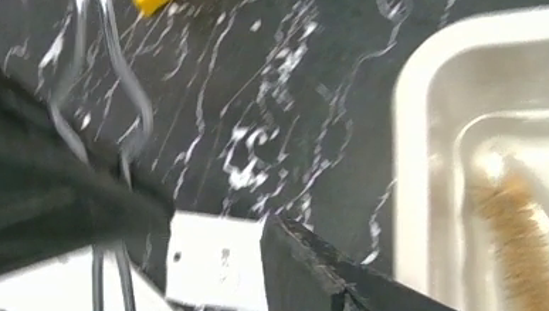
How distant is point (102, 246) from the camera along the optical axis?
0.21 m

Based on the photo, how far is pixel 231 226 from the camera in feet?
1.34

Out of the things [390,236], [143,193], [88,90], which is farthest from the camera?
[88,90]

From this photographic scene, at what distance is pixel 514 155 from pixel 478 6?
90 millimetres

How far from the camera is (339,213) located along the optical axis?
392 millimetres

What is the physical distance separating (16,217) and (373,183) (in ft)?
0.79

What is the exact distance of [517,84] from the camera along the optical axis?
11.13 inches

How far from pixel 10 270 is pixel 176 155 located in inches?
8.97

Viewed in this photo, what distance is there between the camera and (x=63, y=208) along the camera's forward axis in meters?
0.20

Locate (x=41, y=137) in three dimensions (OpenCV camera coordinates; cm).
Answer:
(-7.7, -0.6, 19.6)

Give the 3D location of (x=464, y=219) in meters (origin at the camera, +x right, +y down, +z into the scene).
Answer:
(0.101, 0.035, 0.365)

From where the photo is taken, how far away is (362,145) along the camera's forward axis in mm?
394

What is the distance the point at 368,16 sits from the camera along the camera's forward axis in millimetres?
402

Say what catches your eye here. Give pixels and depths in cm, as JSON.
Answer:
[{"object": "brush", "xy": [525, 233], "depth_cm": 35.6}]

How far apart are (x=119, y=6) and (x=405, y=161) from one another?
0.30m

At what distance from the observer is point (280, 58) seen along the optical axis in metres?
0.41

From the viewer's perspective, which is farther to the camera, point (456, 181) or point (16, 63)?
point (16, 63)

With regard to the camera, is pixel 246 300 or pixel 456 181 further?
pixel 246 300
